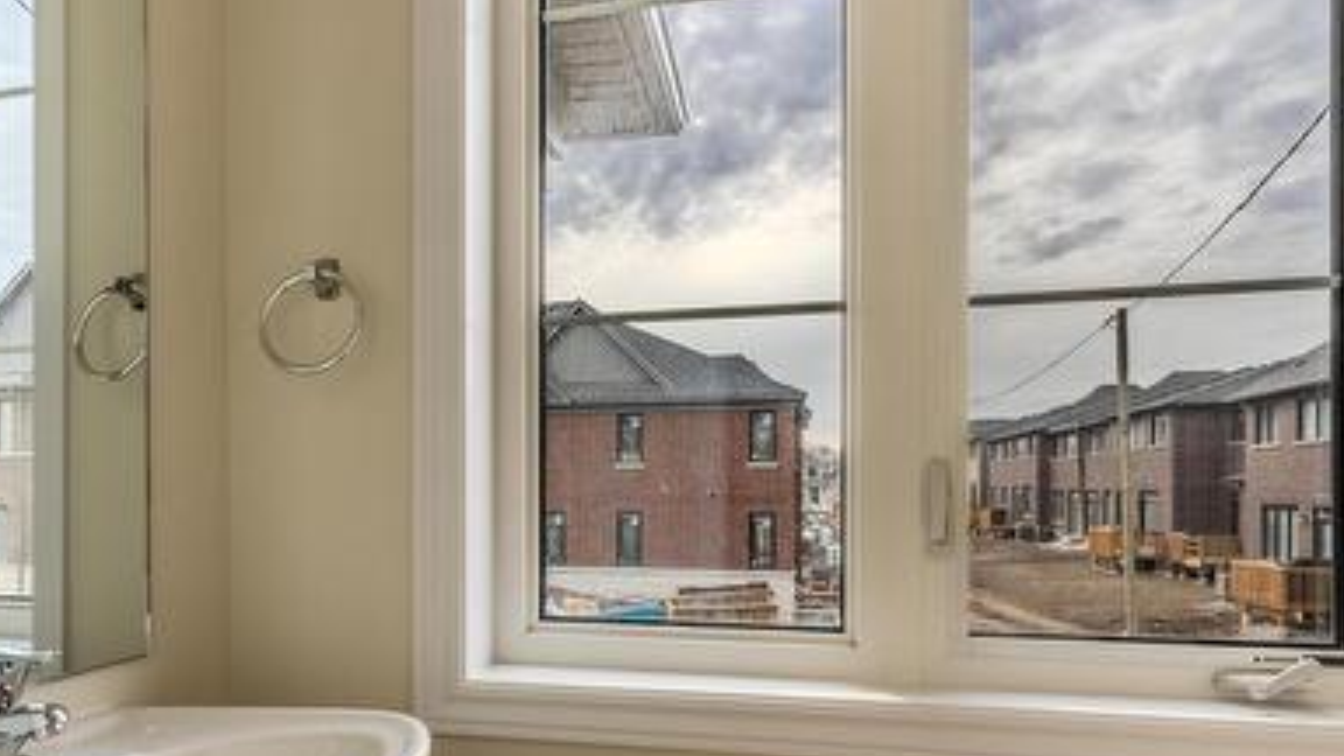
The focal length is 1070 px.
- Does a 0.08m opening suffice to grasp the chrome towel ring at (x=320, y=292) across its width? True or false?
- false
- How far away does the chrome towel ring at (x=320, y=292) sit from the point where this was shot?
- 1.39m
